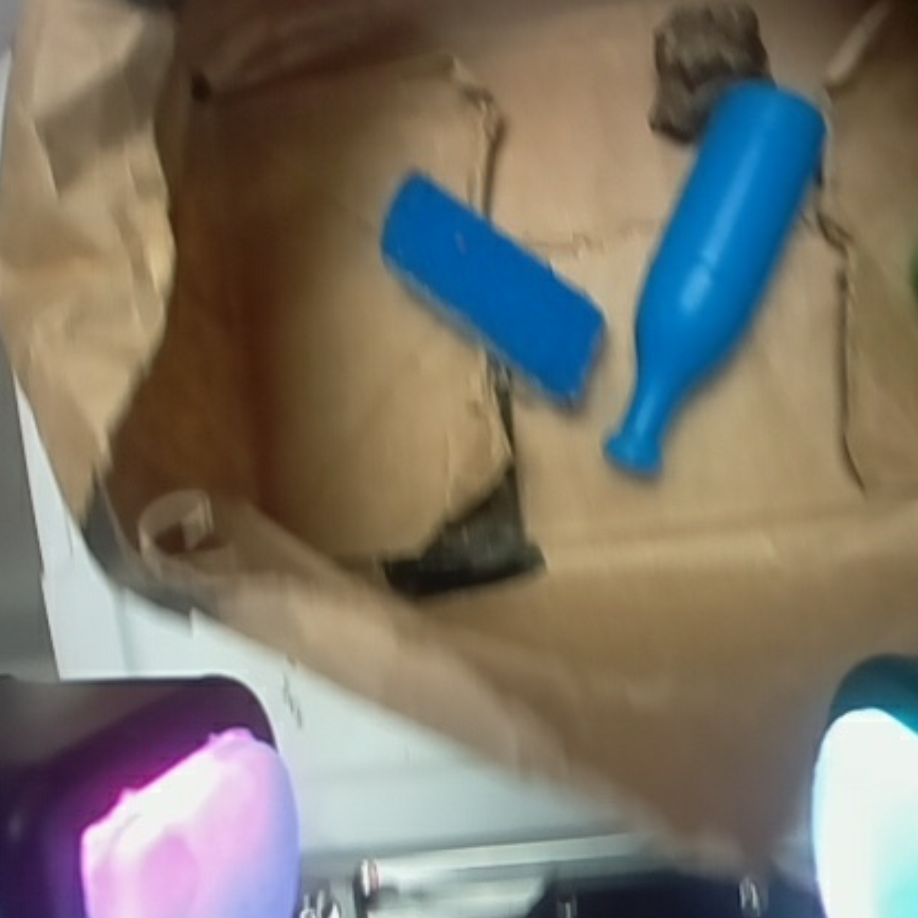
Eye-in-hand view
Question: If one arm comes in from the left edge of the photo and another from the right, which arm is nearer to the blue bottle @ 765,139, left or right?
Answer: right

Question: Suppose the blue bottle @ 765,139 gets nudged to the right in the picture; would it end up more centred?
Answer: no

